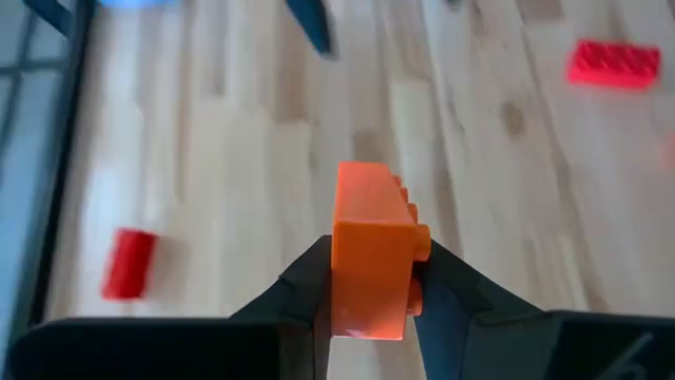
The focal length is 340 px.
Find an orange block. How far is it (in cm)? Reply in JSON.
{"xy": [381, 239], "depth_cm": 7.9}
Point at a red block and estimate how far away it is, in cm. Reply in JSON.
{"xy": [617, 64], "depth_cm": 29.2}
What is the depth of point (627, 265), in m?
0.27
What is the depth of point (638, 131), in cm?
28.9
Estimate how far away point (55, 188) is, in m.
0.36
